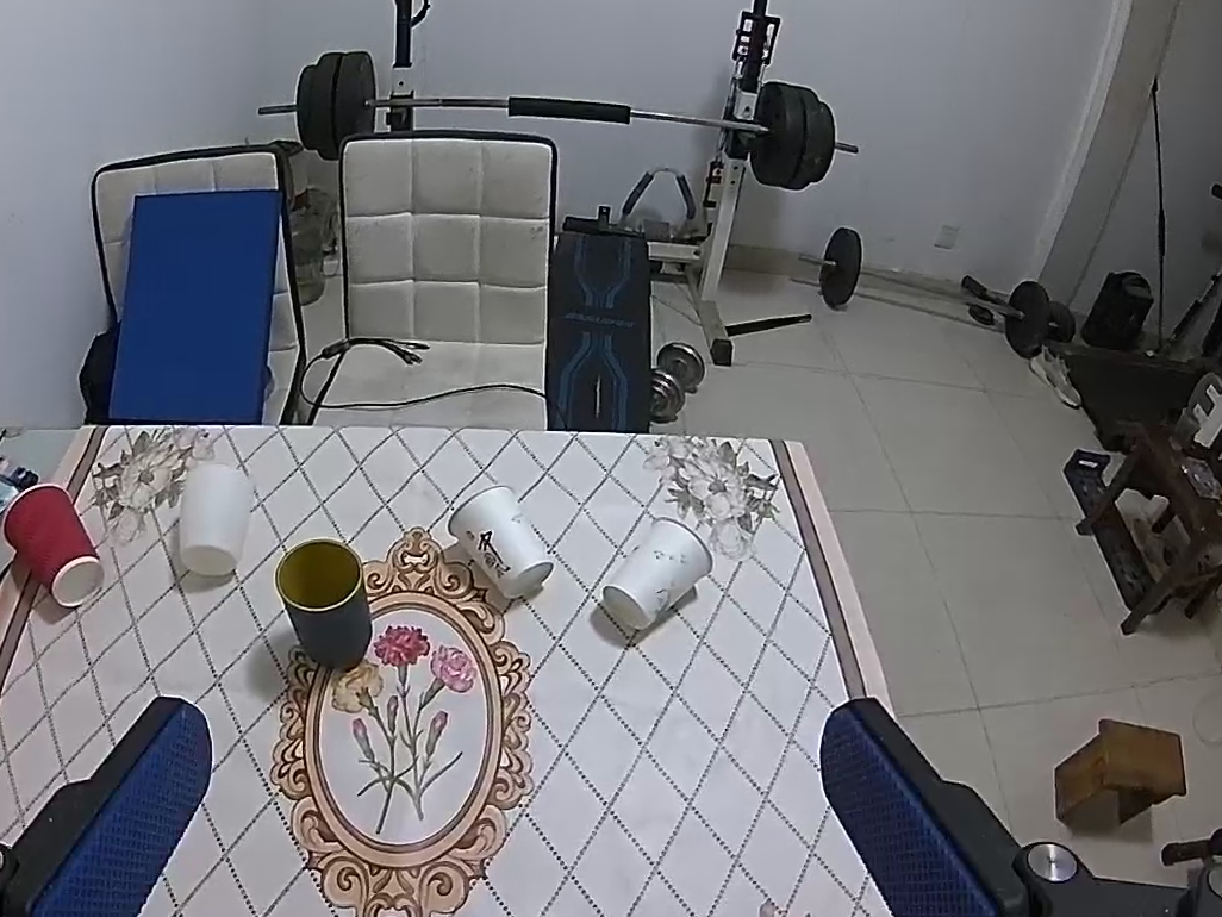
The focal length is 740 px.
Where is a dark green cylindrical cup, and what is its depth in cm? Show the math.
Position in the image: (322, 599)
Opposite edges: (306, 542), (353, 666)
Span in the image = sqrt((353 - 306)**2 + (666 - 542)**2) = 133 px
Real span ~ 11.7 cm
Depth = focal length * real span / span in the image = 740 * 11.7 / 133 = 65.1 cm
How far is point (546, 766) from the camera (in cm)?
59.0
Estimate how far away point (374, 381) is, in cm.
140.0
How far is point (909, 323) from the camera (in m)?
2.52
